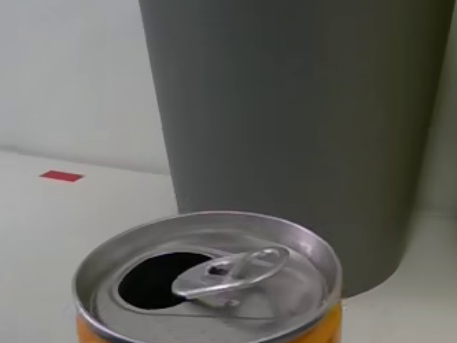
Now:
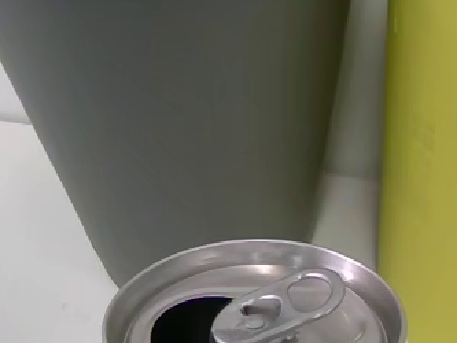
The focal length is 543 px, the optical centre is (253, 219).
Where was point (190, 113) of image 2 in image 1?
[318, 31]
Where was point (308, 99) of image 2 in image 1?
[421, 49]
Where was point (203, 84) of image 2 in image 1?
out of view
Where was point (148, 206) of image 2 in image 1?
[259, 148]
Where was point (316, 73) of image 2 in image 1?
[430, 22]
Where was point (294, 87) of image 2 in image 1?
[412, 26]
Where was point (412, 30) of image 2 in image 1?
out of view
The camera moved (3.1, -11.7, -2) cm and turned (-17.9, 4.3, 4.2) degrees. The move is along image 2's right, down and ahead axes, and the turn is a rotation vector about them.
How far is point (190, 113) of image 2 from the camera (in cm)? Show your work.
In image 1: (318, 31)
Lens distortion: small
With the camera's turn undone = (318, 31) rotated by (17.9, -4.3, -4.2) degrees = (261, -192)
Shift in y = -192 - 113 = -305 px
Pixels from centre = -192 - 219 = -411 px
Depth = (focal length × move down - pixels from centre × move ahead) / shift = (543 × (-11.7) - (-411) × (-2)) / (-305) = (-6353.1 - 822) / (-305) = -7175.1 / (-305) = 23.5 cm
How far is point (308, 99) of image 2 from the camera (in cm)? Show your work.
In image 1: (421, 49)
Lens distortion: small
With the camera's turn undone = (421, 49) rotated by (17.9, -4.3, -4.2) degrees = (380, -172)
Shift in y = -172 - 99 = -271 px
Pixels from centre = -172 - 219 = -391 px
Depth = (focal length × move down - pixels from centre × move ahead) / shift = (543 × (-11.7) - (-391) × (-2)) / (-271) = (-6353.1 - 782) / (-271) = -7135.1 / (-271) = 26.3 cm
